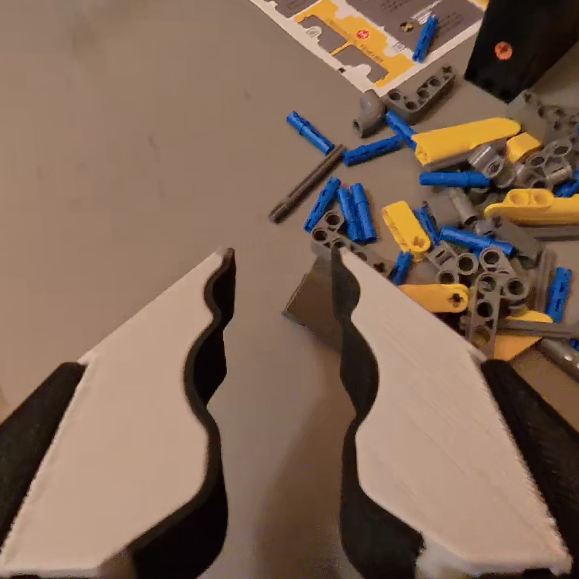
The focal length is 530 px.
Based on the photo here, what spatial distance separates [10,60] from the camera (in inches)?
9.66

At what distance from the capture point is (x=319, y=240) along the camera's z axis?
7.64 inches

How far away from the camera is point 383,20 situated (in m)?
0.247

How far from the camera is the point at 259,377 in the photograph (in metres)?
0.173

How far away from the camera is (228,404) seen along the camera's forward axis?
0.170 metres

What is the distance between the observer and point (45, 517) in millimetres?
67
